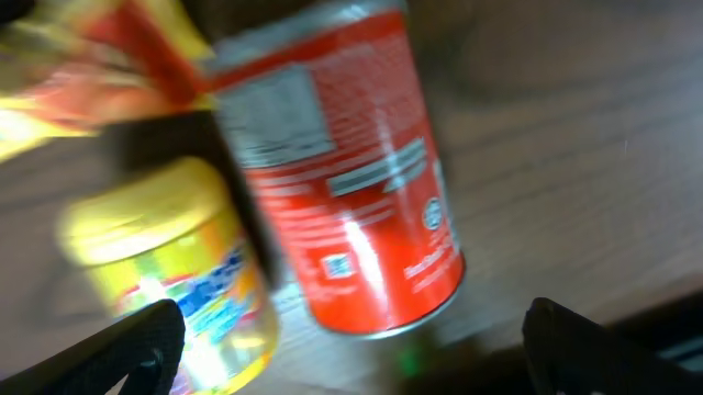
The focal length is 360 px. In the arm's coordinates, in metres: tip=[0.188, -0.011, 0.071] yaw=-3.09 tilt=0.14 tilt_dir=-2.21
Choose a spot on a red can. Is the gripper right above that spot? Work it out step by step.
Red can: at (352, 177)
Going straight down, the gripper lands at: (342, 282)
Gap right in the image ≈ 0.002 m
Gap up in the image ≈ 0.036 m
Image right, in the arm's axes = (cos(yaw), sin(yaw)) = (cos(-3.09), sin(-3.09)) = (-0.999, -0.052)
Image up, in the arm's axes = (-sin(yaw), cos(yaw)) = (0.052, -0.999)
Move = gap right × image right + gap up × image up = 0.002 × (-0.999, -0.052) + 0.036 × (0.052, -0.999) = (0.000, -0.036) m
New position = tip + move = (0.188, -0.011) + (0.000, -0.036) = (0.188, -0.047) m
Length of the move = √(0.000² + (-0.036)²) = 0.036 m
Lined up (within 0.02 m)? 0.036 ≥ 0.02, so no
